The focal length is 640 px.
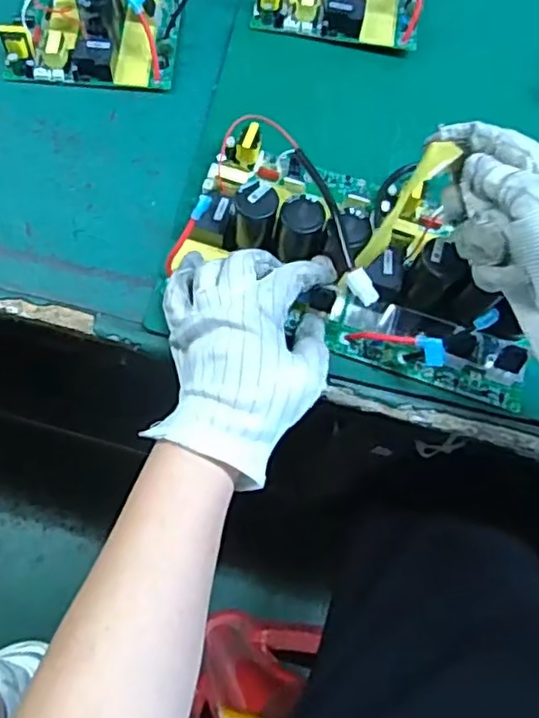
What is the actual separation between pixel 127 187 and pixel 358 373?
21.6 centimetres

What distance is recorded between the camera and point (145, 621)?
0.320 metres

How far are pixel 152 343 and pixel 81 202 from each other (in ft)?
0.411

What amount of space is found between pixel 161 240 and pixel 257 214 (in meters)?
0.084

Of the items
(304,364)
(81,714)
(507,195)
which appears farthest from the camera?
(304,364)

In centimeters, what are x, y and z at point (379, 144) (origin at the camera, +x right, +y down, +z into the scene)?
(8.8, -17.4, 51.1)

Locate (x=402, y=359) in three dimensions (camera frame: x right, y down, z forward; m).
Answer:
(0.085, -0.002, 0.437)

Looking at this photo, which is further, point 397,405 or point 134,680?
point 397,405

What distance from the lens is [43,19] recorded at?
1.633 ft

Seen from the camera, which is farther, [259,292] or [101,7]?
[101,7]

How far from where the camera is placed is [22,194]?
453mm

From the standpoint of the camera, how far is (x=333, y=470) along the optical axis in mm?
837

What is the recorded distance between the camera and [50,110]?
0.477 metres

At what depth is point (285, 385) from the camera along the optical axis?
1.222ft

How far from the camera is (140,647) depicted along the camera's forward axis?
0.315 meters

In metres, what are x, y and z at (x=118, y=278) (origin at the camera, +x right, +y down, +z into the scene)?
(-0.107, -0.057, 0.444)

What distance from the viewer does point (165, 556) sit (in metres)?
0.331

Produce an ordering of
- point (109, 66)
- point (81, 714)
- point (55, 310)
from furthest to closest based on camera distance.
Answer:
point (109, 66), point (55, 310), point (81, 714)

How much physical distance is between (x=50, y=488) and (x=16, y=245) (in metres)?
0.715

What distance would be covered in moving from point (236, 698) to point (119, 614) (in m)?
0.467

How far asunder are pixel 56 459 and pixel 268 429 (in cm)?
78.8

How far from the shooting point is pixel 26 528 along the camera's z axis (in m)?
1.058

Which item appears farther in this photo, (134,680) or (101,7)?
(101,7)
